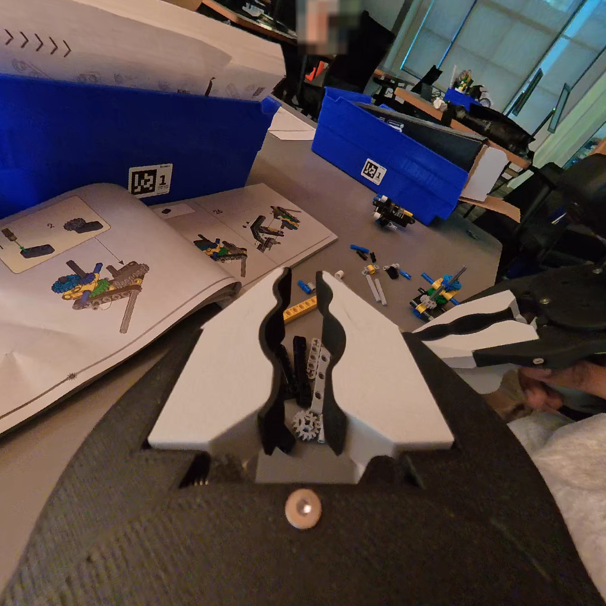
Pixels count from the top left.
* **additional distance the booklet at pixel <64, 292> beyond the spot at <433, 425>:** 4 inches.
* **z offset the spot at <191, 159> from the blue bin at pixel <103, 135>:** 3 inches.
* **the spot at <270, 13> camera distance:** 126 inches.
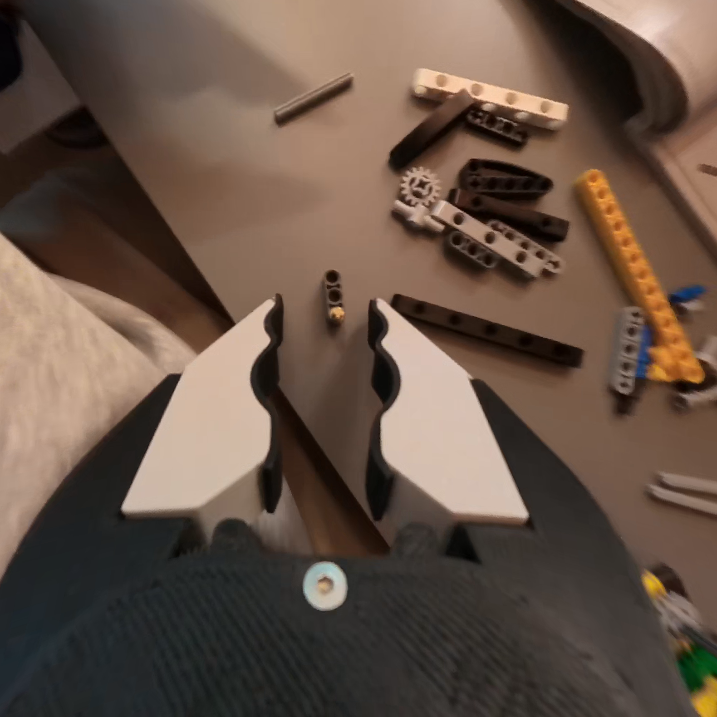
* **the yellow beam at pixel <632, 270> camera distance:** 7 inches.
